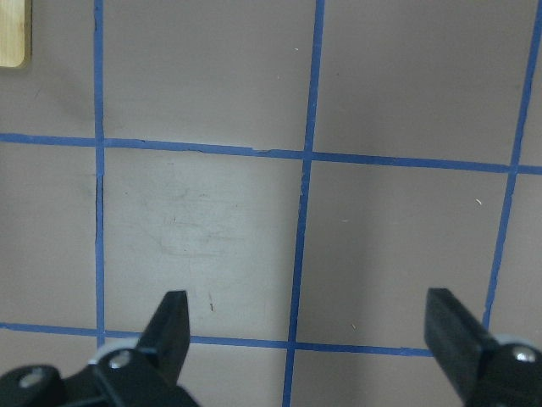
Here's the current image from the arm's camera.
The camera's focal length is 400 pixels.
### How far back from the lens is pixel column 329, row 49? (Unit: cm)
roughly 43.3 centimetres

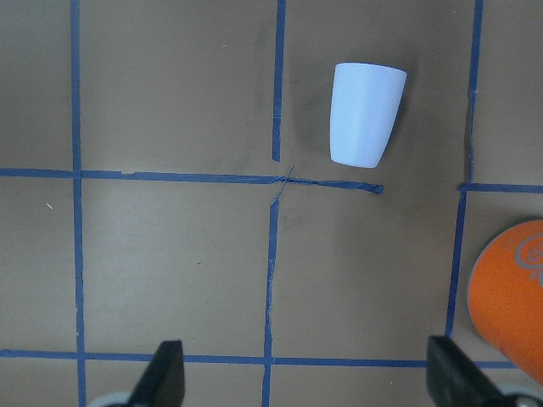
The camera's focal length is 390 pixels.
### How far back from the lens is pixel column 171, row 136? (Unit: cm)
roughly 48.0 centimetres

